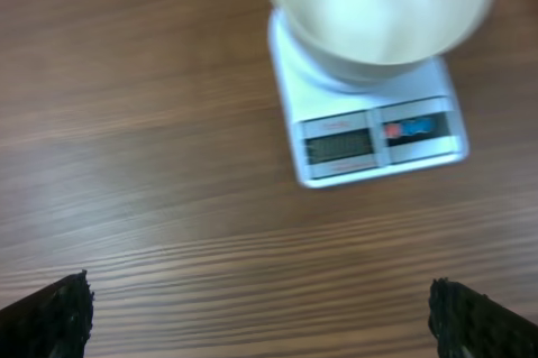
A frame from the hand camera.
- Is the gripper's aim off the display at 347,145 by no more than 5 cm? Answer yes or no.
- no
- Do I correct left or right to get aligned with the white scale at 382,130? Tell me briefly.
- I'd say right.
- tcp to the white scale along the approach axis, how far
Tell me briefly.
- 24.5 cm along the approach axis.
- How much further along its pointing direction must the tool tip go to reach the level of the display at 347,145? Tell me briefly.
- Approximately 23.8 cm.
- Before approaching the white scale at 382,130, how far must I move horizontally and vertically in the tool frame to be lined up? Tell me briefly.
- Move 10.4 cm to the right and 4.3 cm down.
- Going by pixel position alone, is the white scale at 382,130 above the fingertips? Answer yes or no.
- Yes.
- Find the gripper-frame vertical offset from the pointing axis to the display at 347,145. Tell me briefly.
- Move 5.5 cm down.
